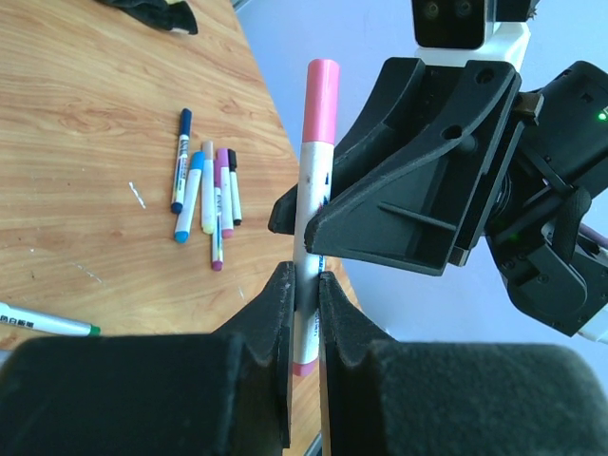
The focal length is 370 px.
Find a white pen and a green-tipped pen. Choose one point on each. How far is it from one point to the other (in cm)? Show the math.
White pen: pixel (310, 213), depth ≈ 13.8 cm
Green-tipped pen: pixel (47, 322), depth ≈ 21.8 cm
Offset across the image ≈ 16.8 cm
Depth offset = 21.8 - 13.8 = 8.0 cm
Distance = √(offset across the image² + depth offset²) = √(16.8² + 8.0²) = 18.6 cm
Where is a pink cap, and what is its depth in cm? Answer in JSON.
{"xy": [322, 101], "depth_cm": 13.6}
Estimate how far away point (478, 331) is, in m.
0.65
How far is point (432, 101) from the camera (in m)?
0.19
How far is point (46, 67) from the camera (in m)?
0.30
